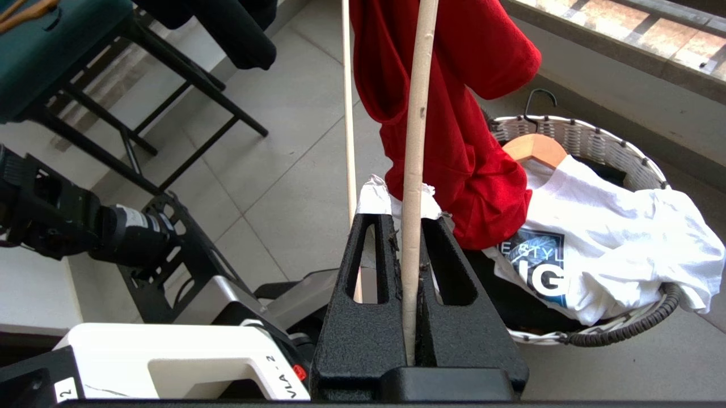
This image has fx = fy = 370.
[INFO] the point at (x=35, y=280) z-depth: 51.1 in
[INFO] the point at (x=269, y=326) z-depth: 19.3 in
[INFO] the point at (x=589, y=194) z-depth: 20.0 in
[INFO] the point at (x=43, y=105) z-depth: 34.3 in
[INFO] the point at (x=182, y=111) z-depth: 57.9 in
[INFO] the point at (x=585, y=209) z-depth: 19.8 in
